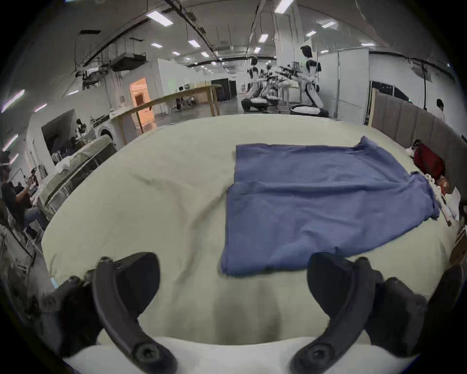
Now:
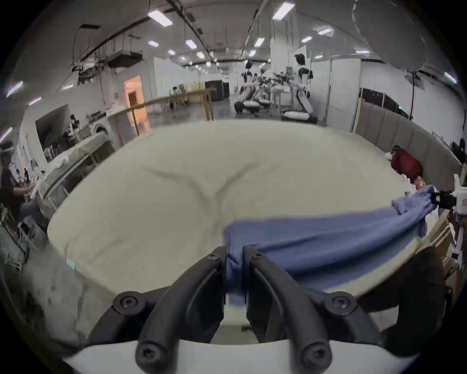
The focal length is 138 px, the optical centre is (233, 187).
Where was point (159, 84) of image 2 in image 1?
[164, 85]
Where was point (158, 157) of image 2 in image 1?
[149, 159]
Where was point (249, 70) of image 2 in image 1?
[255, 65]
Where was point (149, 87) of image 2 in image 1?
[155, 88]
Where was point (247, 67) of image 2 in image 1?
[253, 64]
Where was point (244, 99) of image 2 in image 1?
[252, 96]
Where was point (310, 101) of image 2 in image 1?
[320, 95]
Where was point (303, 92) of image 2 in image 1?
[312, 85]
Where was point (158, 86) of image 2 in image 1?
[164, 87]
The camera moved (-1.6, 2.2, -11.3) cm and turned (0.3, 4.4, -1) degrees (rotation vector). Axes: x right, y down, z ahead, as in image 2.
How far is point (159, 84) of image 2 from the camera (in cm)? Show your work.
Match in image 1: (164, 85)
Lens distortion: too large to triangulate
Depth ≈ 477.6 cm
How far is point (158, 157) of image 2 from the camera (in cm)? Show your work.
Match in image 1: (149, 159)
Lens distortion: too large to triangulate
Depth ≈ 53.5 cm
